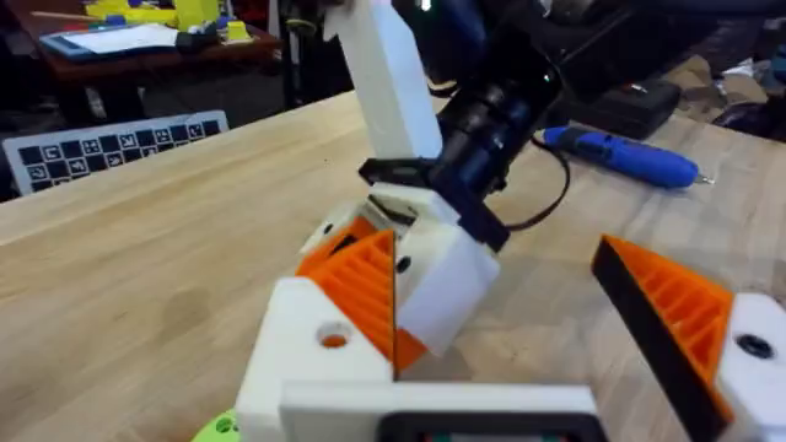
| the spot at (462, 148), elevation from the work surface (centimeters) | 17 |
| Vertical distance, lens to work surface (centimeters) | 29 |
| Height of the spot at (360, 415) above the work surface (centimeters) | 22 |
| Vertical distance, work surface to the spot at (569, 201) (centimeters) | 0 |
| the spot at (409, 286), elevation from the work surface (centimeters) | 13 |
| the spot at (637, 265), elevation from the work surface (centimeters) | 22 |
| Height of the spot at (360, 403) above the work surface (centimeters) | 22 |
